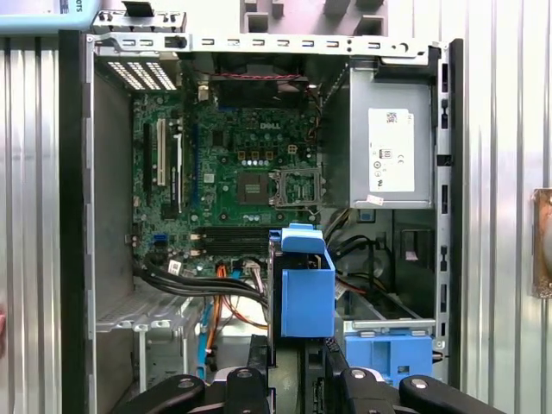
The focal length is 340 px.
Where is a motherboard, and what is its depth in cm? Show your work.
Location: (222, 176)
Edges: (132, 181), (320, 182)
Apparent span = sqrt((320 - 132)^2 + (182 - 181)^2) = 188 px
Real span ≈ 24.5 cm
Depth = focal length * real span / apparent span = 340 * 24.5 / 188 = 44.3 cm
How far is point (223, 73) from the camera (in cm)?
31.6
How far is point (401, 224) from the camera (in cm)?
44.3
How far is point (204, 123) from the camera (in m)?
0.451
